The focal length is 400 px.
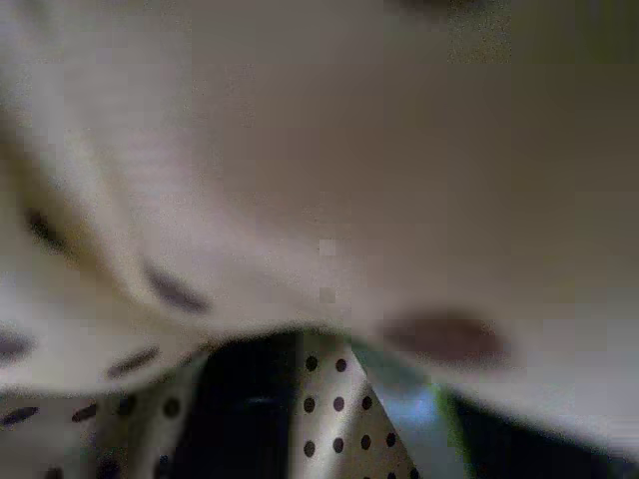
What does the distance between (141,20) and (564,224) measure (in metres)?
0.068

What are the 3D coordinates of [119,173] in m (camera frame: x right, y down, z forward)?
(-0.035, -0.012, 0.070)

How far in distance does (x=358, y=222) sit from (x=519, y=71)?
30mm

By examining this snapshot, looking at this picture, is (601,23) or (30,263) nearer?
(601,23)

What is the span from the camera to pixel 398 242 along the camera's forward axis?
0.204 ft

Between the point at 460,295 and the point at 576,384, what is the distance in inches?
0.89

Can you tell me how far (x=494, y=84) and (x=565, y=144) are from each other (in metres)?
0.012

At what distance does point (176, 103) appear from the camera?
63mm

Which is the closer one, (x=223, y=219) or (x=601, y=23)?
(x=601, y=23)

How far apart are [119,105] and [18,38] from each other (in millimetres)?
17

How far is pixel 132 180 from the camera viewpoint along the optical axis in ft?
0.231

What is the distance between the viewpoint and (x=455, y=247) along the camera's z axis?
0.059 m

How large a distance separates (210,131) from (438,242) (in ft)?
0.132

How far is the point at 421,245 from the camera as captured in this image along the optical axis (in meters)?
0.061

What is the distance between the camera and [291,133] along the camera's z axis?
0.200 ft

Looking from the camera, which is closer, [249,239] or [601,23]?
[601,23]

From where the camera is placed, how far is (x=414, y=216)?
0.060 meters

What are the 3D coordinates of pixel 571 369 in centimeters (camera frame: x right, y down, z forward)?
(3.9, 2.0, 6.0)

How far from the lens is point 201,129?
0.064 m

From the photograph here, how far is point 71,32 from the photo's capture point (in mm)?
60

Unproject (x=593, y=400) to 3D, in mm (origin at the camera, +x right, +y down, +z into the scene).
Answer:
(44, 25, 61)
